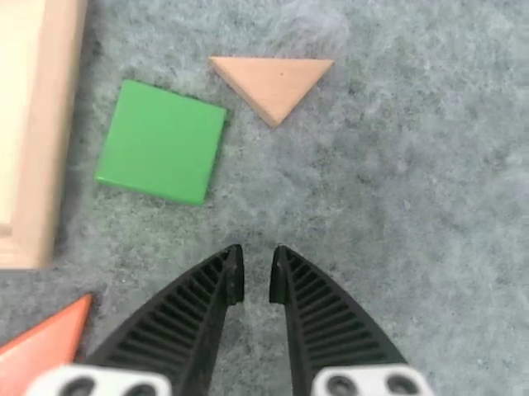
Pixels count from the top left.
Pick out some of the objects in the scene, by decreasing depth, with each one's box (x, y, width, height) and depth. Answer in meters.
wooden triangle block: [210, 57, 123, 70]; 0.132 m
green square block: [95, 80, 131, 125]; 0.120 m
wooden tray: [0, 0, 87, 268]; 0.118 m
orange triangle block: [0, 295, 91, 101]; 0.109 m

